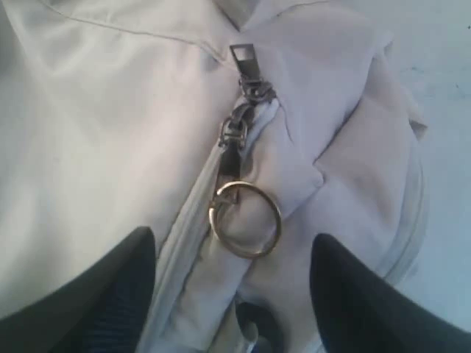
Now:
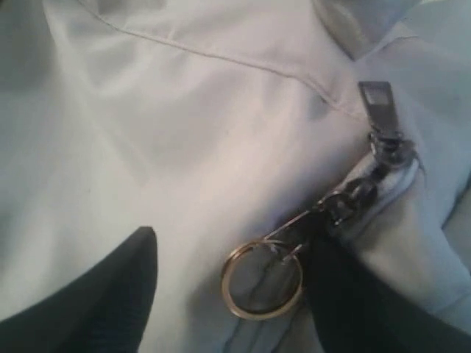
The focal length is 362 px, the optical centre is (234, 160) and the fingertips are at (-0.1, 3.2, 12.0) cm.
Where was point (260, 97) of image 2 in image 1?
[174, 62]
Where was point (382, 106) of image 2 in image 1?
[248, 60]
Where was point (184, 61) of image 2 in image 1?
[119, 39]
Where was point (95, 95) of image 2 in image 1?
[51, 75]
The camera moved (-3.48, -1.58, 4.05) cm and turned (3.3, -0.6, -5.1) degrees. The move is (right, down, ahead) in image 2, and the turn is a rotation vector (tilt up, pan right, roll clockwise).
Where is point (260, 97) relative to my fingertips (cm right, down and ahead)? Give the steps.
Same point in image 1: (174, 62)
Lens distortion: small
Corrected for the turn = (174, 62) rotated by (-3.3, 0.6, 5.1) degrees = (187, 79)
Parallax in x = 187 - 260 = -73 px
Pixels from centre = 187 - 234 = -47 px
Depth = (focal length · move right - pixels from centre · move ahead) / parallax = (362 · (-3.48) - (-47) · 4.05) / (-73) = (-1259.76 - (-190.35)) / (-73) = -1069.41 / (-73) = 14.6 cm
Right of the camera = (x - centre x) · depth / focal length = (260 - 234) · 14.6 / 362 = 1.0 cm
Down from the camera = (y - centre y) · depth / focal length = (97 - 160) · 14.6 / 362 = -2.5 cm
From the fingertips = (right, down, depth) - fingertips = (1.0, -2.5, 14.6) - (-0.1, 3.2, 12.0) = (1.1, -5.7, 2.6) cm
Would the fingertips close on that exact spot? no
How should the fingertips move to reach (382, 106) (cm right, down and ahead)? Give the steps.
Same point in image 1: (248, 60)
Lens distortion: small
Corrected for the turn = (248, 60) rotated by (-3.3, 0.6, 5.1) degrees = (259, 84)
Parallax in x = 259 - 382 = -123 px
Pixels from centre = 259 - 234 = 25 px
Depth = (focal length · move right - pixels from centre · move ahead) / parallax = (362 · (-3.48) - 25 · 4.05) / (-123) = (-1259.76 - 101.25) / (-123) = -1361.01 / (-123) = 11.1 cm
Right of the camera = (x - centre x) · depth / focal length = (382 - 234) · 11.1 / 362 = 4.5 cm
Down from the camera = (y - centre y) · depth / focal length = (106 - 160) · 11.1 / 362 = -1.7 cm
From the fingertips = (right, down, depth) - fingertips = (4.5, -1.7, 11.1) - (-0.1, 3.2, 12.0) = (4.6, -4.9, -0.9) cm
Would the fingertips close on that exact spot? no
